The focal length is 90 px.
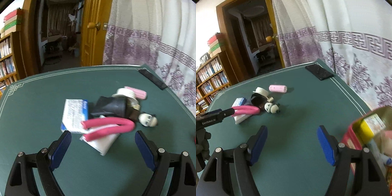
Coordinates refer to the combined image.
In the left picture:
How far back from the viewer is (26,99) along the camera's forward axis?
0.235 meters

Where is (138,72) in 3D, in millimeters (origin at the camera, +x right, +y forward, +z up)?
(202, 429, 130)

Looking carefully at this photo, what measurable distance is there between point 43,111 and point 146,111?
0.946ft

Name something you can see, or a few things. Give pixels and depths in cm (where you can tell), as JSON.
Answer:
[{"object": "black pouch", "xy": [110, 107], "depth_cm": 19.7}, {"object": "bent pink foam tube", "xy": [116, 129], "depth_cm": 16.7}, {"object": "small panda toy", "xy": [147, 120], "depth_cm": 19.0}, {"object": "pink roller", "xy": [136, 93]}, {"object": "flat white pack", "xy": [103, 143], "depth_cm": 15.1}, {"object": "white spool", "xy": [125, 93], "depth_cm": 20.7}]

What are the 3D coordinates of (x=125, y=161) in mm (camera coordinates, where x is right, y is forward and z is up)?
(51, 140, -121)

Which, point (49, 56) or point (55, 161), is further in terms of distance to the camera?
point (49, 56)

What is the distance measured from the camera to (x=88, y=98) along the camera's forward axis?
10.28 inches

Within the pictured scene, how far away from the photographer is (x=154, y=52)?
1.293 feet

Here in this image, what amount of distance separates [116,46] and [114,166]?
57.9 cm

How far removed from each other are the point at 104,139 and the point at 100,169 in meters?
0.058

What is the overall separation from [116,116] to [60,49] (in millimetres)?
3096

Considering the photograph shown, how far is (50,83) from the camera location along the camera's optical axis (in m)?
0.297

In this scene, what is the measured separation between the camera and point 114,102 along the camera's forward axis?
196 millimetres

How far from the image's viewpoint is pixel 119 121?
0.179 m

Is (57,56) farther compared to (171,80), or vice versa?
(57,56)

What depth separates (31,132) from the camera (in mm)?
164

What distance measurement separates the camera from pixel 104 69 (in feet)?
1.304

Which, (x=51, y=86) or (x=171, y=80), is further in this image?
(x=171, y=80)
